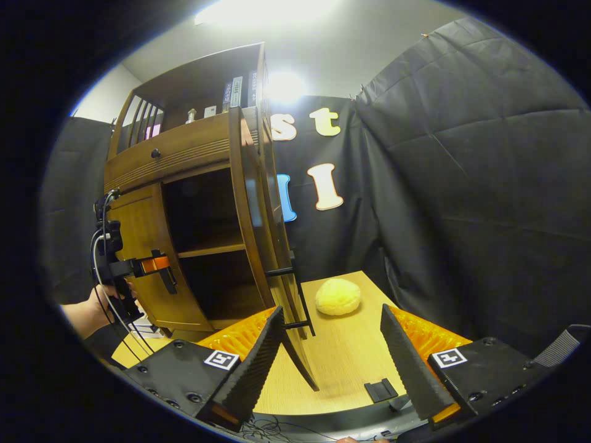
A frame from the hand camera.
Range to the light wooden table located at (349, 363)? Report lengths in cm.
The distance from the camera to the light wooden table located at (349, 363) is 37.1 centimetres.
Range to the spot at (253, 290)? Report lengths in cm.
The distance from the camera to the spot at (253, 290) is 80.5 centimetres.
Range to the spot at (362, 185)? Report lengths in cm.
The distance from the camera to the spot at (362, 185) is 115.6 centimetres.
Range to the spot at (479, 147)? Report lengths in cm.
The distance from the camera to the spot at (479, 147) is 38.1 centimetres.
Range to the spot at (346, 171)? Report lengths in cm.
The distance from the camera to the spot at (346, 171) is 117.1 centimetres.
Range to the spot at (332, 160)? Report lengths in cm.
The distance from the camera to the spot at (332, 160) is 117.2 centimetres.
